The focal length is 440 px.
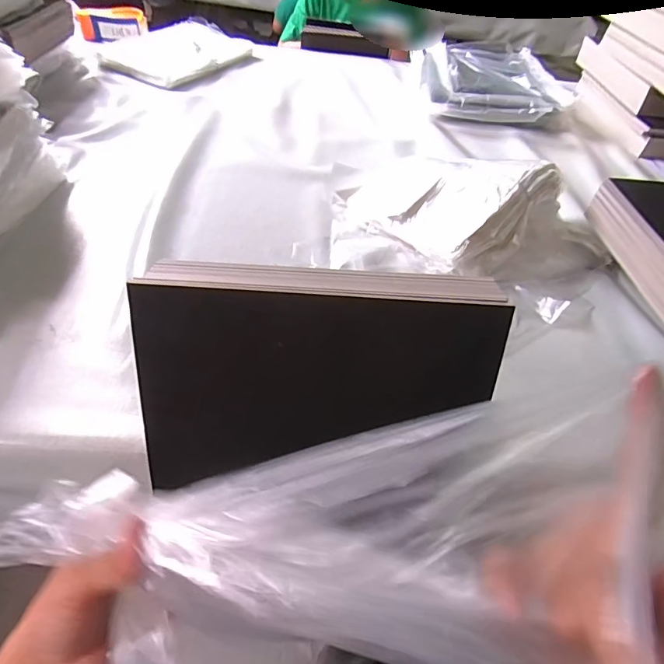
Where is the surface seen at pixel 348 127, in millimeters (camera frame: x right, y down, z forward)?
(35, -428, 927)

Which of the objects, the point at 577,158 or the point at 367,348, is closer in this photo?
the point at 367,348

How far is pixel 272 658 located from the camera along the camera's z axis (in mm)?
291

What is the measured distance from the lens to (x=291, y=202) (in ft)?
2.391

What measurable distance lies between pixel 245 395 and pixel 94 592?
0.148m

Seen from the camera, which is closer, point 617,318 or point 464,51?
point 617,318

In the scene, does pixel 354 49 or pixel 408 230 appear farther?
pixel 354 49

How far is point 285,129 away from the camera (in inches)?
35.06

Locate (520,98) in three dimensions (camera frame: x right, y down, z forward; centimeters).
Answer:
(39.6, -49.1, 93.2)

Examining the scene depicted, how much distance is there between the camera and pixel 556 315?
577 mm

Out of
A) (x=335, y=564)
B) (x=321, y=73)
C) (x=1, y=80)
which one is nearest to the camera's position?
(x=335, y=564)

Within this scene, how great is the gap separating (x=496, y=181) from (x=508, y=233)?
0.259 feet

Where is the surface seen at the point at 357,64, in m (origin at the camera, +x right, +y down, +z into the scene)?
(0.067, -0.706, 1.171)

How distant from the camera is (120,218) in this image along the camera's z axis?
0.636m

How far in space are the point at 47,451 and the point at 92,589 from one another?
0.762 feet

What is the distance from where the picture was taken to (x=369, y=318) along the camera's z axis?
1.048 feet

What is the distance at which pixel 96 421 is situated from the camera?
42.1 cm

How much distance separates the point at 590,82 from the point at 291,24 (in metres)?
0.928

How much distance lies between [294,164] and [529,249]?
433mm

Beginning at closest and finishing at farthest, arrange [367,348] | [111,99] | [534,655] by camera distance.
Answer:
[534,655]
[367,348]
[111,99]

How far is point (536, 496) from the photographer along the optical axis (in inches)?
7.72

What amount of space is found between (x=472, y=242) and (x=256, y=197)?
35.4 cm

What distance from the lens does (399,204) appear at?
676 millimetres
